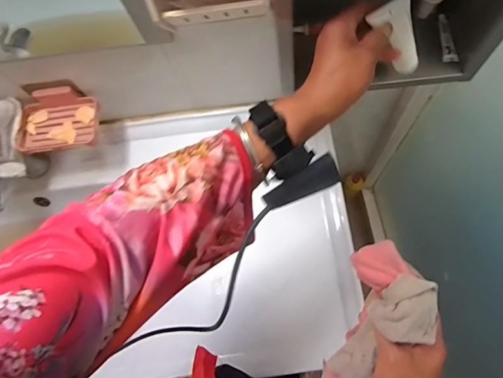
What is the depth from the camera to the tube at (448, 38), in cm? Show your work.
Edge pixels: (438, 14), (452, 63)
True size across the view ≈ 6.7 cm
Size in the image = sqrt((452 - 438)^2 + (63 - 14)^2) = 51 px
Focal length ≈ 380 px
Depth = focal length * true size / size in the image = 380 * 6.7 / 51 = 49.9 cm
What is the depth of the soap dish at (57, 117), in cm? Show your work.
Edge pixels: (21, 118), (98, 118)
True size across the view ≈ 12.9 cm
Size in the image = 98 - 21 = 77 px
Depth = focal length * true size / size in the image = 380 * 12.9 / 77 = 63.7 cm
